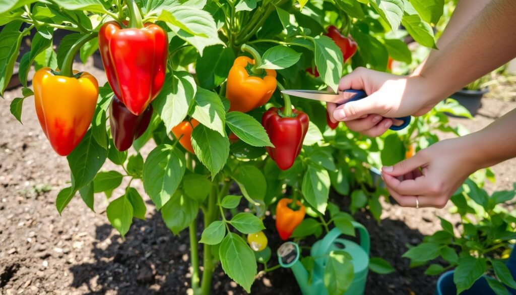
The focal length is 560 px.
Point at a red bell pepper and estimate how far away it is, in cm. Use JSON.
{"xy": [134, 62], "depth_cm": 54.1}
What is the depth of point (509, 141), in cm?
69.3
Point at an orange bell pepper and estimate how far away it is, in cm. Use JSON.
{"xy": [64, 107], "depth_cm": 56.7}
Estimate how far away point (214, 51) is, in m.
0.650
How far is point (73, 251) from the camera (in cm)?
98.2
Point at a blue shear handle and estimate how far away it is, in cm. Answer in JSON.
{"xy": [364, 95], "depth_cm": 76.3}
